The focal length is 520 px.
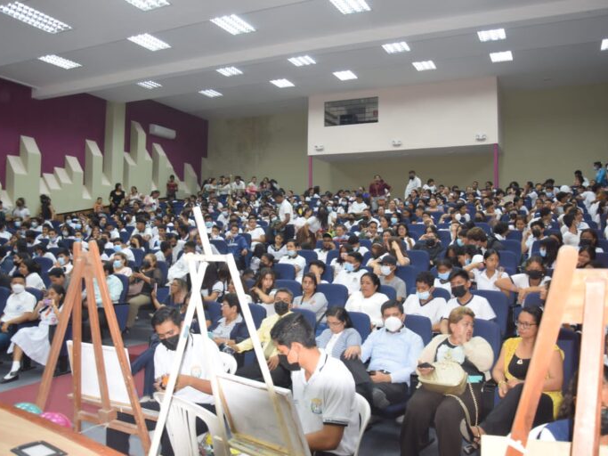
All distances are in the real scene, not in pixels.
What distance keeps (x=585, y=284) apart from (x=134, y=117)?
18.0m

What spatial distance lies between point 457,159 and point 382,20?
26.6 feet

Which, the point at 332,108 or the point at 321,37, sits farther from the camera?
the point at 332,108

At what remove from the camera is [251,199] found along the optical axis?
15407 millimetres

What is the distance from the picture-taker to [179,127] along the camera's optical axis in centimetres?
1963

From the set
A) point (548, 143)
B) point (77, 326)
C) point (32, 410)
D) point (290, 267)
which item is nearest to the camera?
point (32, 410)

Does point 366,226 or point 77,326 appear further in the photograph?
point 366,226

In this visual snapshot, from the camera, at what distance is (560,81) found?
15.3 meters

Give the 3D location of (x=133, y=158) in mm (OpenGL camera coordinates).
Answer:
(-5657, 2315, -17526)

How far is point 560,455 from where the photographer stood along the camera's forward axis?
147cm

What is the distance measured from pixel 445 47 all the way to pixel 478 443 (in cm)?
1082

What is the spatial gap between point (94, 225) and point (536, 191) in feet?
34.0

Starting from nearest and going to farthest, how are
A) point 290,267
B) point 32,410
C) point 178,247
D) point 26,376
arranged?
point 32,410 < point 26,376 < point 290,267 < point 178,247

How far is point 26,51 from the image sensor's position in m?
10.8

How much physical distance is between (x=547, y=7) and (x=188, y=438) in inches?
384

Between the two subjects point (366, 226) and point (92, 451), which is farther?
point (366, 226)

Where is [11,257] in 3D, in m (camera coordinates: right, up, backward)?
(-4.70, -0.48, -8.53)

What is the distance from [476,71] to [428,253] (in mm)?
8965

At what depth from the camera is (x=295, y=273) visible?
7.22 m

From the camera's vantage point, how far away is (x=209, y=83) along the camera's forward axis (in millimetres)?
14846

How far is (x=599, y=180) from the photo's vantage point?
12.7m

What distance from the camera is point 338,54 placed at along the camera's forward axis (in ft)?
41.9

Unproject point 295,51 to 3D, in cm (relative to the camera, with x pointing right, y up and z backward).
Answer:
(-17, 379, -1126)
